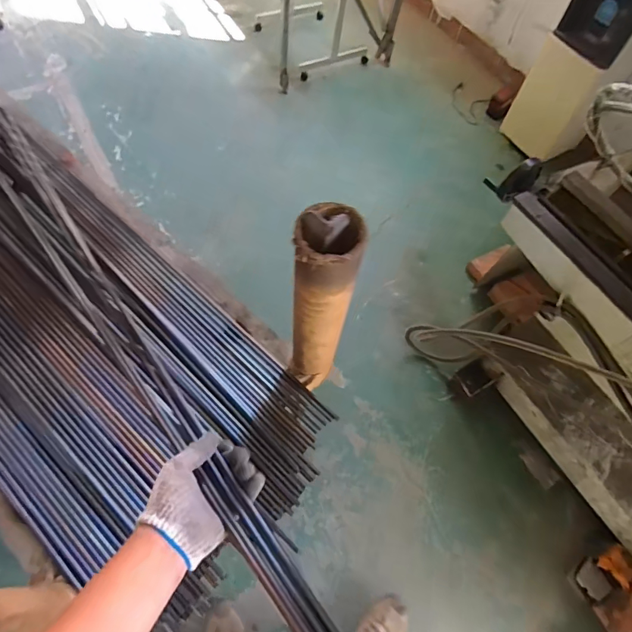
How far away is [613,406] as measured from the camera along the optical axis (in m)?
1.239

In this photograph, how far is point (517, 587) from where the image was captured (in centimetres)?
123.9

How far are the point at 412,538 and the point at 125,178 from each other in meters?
1.854

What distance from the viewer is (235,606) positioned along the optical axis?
1.208 meters

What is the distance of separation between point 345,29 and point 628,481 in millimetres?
2457

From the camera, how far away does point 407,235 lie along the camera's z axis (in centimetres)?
208.0

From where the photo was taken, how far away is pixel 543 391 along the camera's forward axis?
4.517ft

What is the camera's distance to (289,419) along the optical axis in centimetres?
86.6

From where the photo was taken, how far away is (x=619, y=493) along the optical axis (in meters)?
1.243

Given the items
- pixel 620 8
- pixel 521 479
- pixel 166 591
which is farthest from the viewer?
pixel 620 8

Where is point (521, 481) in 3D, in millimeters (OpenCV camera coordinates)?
(661, 534, 1365)

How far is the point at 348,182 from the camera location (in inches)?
86.44

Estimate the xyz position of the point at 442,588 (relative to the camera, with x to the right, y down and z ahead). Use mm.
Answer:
(367, 789, 1228)

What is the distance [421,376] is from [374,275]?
0.730 metres

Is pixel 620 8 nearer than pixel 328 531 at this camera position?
No

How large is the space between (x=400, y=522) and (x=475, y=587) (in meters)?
0.261

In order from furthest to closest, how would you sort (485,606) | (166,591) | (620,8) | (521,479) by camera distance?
(620,8), (521,479), (485,606), (166,591)

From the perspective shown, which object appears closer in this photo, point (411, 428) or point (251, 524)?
point (251, 524)

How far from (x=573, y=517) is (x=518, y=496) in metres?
0.171

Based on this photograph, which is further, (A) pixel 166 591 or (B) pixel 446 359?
(B) pixel 446 359

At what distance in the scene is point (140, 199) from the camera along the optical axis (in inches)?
73.24

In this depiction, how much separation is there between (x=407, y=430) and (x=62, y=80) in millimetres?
2437

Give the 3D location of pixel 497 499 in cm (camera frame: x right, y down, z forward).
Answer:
(59.0, 59.6, 137.6)
